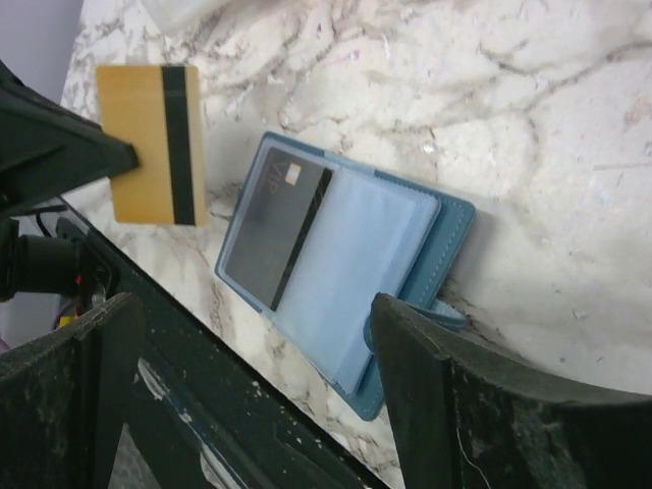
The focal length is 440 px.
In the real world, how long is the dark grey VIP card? About 8.5 cm
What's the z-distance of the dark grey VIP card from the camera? About 25.1 cm
